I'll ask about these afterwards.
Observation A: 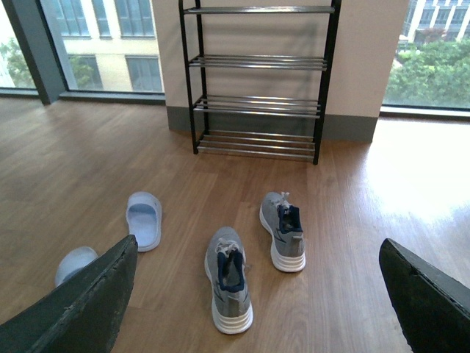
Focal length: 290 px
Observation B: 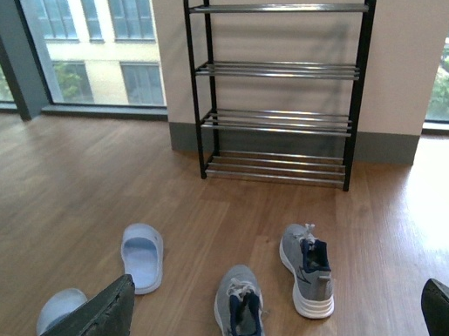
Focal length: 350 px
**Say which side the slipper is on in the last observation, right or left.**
left

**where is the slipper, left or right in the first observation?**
left

